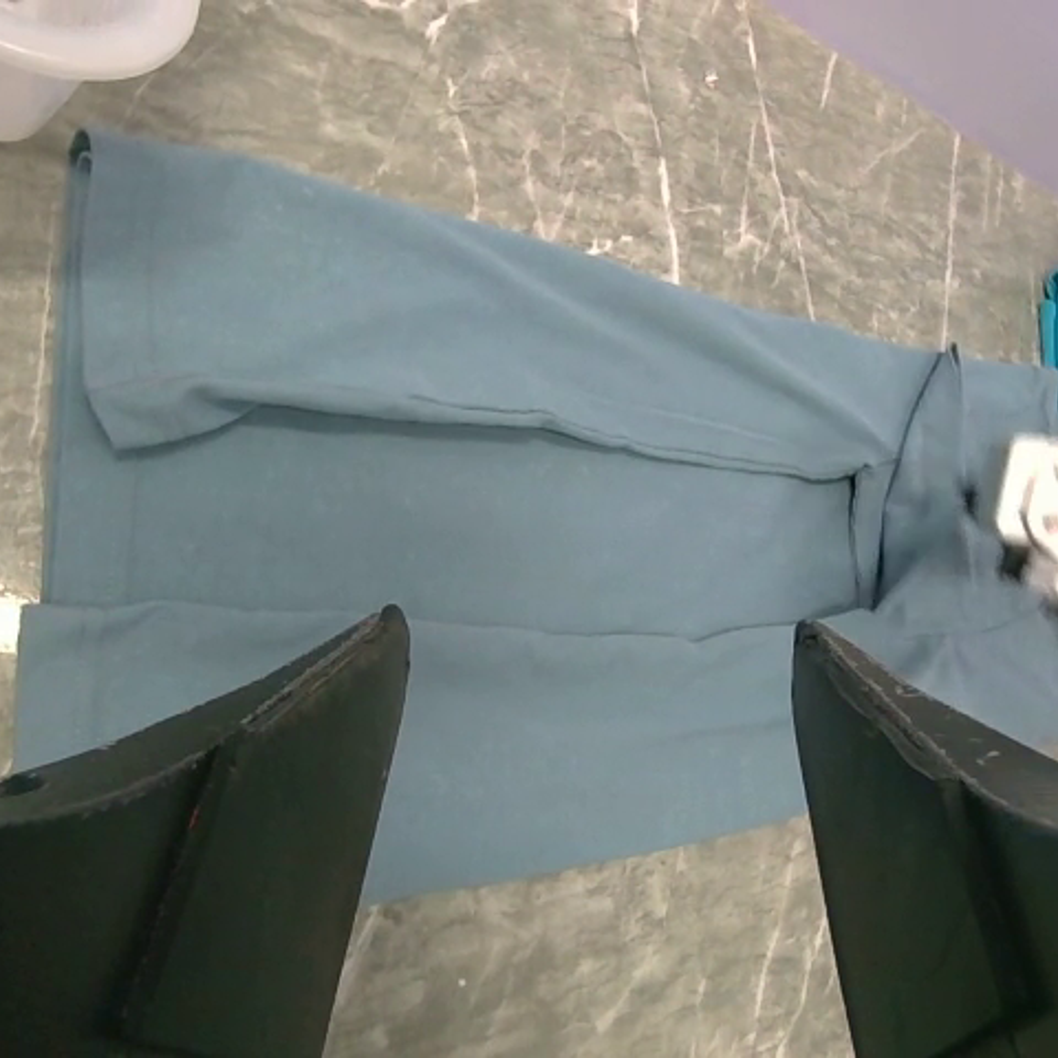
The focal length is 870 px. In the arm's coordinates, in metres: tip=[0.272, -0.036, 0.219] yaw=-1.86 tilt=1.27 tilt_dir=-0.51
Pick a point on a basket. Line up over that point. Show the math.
Basket: pixel (9, 60)
Going straight down, the gripper lands at: (287, 729)
Gap right in the image ~ -0.115 m
Gap up in the image ~ 0.146 m
Image right, in the arm's axes = (cos(yaw), sin(yaw)) = (cos(-1.86), sin(-1.86)) = (-0.285, -0.958)
Image up, in the arm's axes = (-sin(yaw), cos(yaw)) = (0.958, -0.285)
Move = gap right * image right + gap up * image up = -0.115 * (-0.285, -0.958) + 0.146 * (0.958, -0.285) = (0.173, 0.069) m
Target = tip + move = (0.272, -0.036) + (0.173, 0.069) = (0.445, 0.033) m
Length of the move = sqrt(0.173**2 + 0.069**2) = 0.186 m
Already lined up (within 0.02 m)? 0.186 >= 0.02, so no
